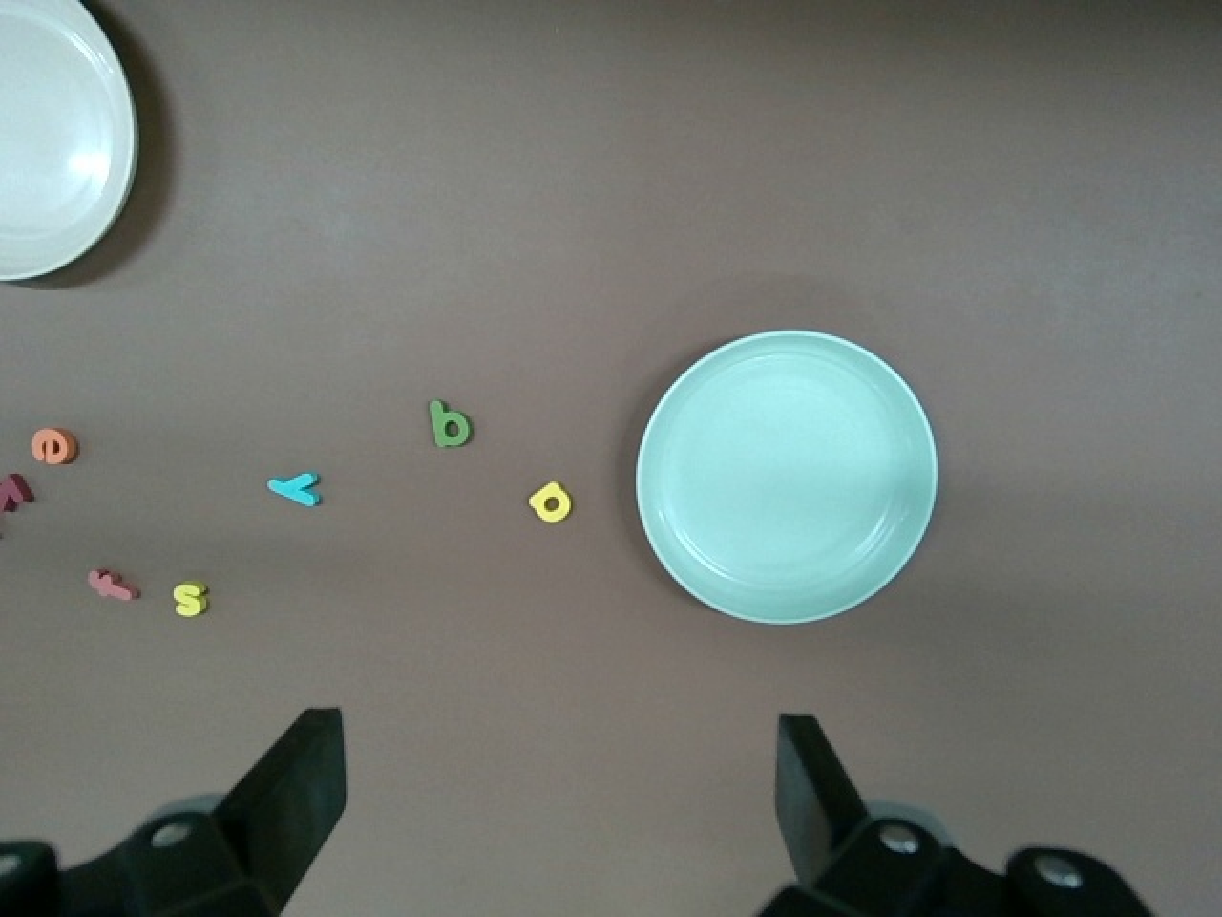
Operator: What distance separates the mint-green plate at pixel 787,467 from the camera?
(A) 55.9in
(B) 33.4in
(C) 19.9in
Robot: C
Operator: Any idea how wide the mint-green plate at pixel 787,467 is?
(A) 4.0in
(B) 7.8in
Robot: B
